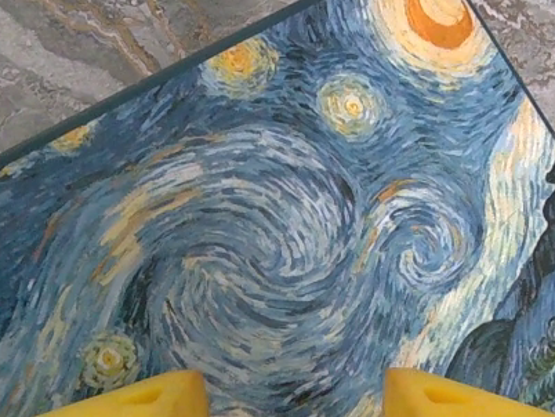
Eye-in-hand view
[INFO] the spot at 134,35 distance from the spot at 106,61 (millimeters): 14
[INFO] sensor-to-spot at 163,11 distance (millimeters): 186
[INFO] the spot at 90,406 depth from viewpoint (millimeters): 77
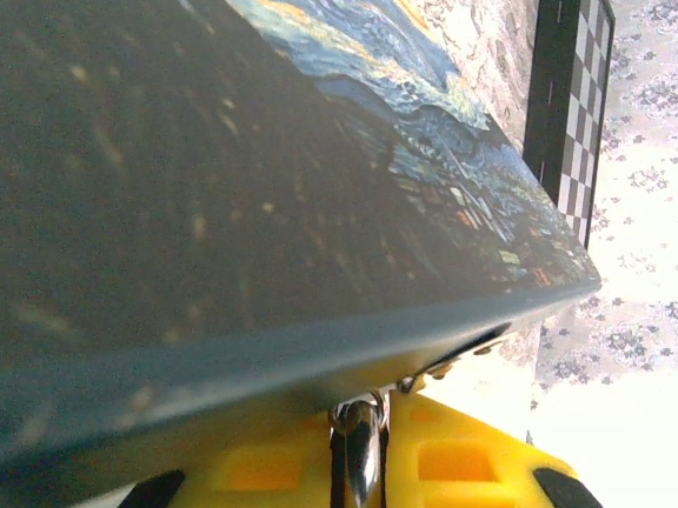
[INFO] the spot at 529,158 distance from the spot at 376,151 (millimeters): 428
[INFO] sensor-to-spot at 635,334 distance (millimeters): 598
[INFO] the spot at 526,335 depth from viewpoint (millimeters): 577
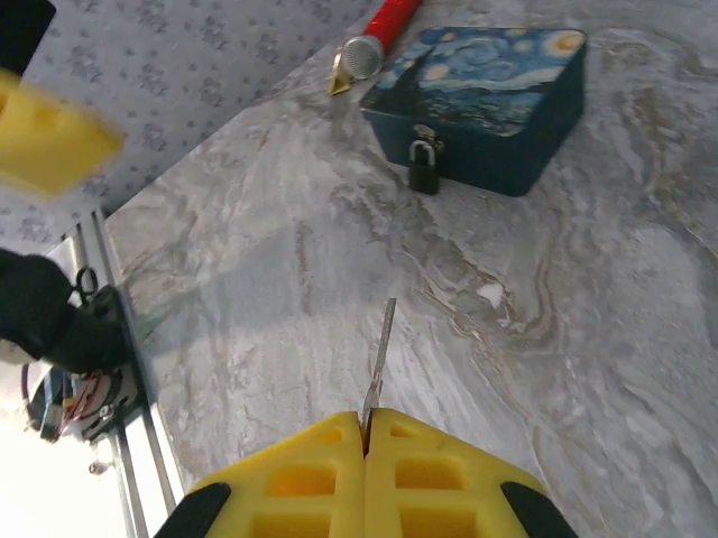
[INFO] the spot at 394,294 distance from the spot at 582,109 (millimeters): 245
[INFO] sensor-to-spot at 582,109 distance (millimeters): 401
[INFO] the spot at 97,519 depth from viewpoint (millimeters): 373
